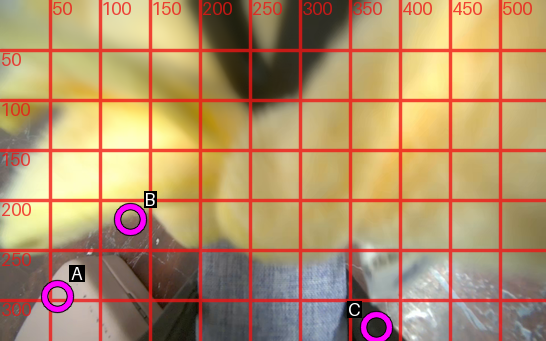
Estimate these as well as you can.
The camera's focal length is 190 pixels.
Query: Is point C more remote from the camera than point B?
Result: no
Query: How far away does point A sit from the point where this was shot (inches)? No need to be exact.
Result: Estimated at 4 inches.
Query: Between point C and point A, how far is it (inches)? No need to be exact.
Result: That's roughly 7 inches.
